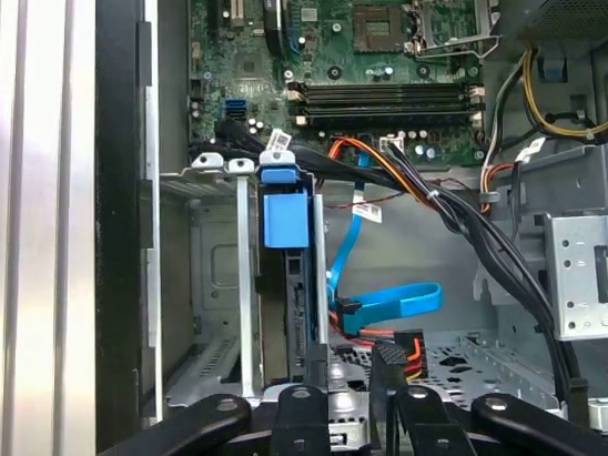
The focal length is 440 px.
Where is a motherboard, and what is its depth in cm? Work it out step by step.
Location: (315, 18)
Edge pixels: (190, 46), (444, 46)
Apparent size = 444 - 190 = 254 px
Real size ≈ 21.0 cm
Distance = focal length · real size / apparent size = 440 · 21.0 / 254 = 36.4 cm
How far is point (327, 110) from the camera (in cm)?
35.7
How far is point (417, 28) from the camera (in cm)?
37.4
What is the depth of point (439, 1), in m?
0.374
